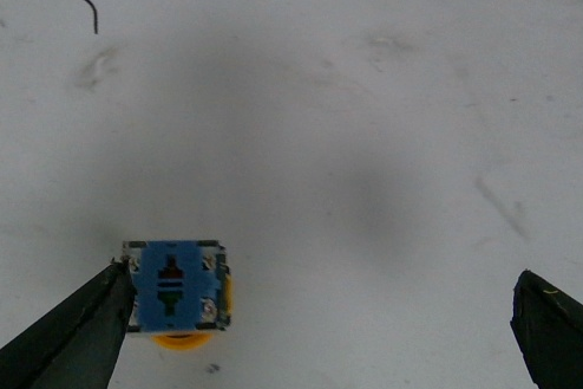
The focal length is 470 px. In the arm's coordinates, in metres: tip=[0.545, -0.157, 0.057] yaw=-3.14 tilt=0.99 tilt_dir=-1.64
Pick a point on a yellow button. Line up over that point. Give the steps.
Yellow button: at (176, 285)
Going straight down, the gripper lands at: (256, 338)
Offset right in the picture ≈ -0.034 m
Offset up in the picture ≈ 0.006 m
Picture right, in the arm's axes = (cos(yaw), sin(yaw)) = (cos(-3.14), sin(-3.14)) = (-1.000, -0.002)
Picture up, in the arm's axes = (-sin(yaw), cos(yaw)) = (0.002, -1.000)
Move = offset right * picture right + offset up * picture up = -0.034 * (-1.000, -0.002) + 0.006 * (0.002, -1.000) = (0.034, -0.006) m
New position = tip + move = (0.545, -0.157) + (0.034, -0.006) = (0.579, -0.163) m
Length of the move = sqrt(0.034^2 + (-0.006)^2) = 0.035 m
Lined up before moving (within 0.02 m)? 0.035 >= 0.02, so no
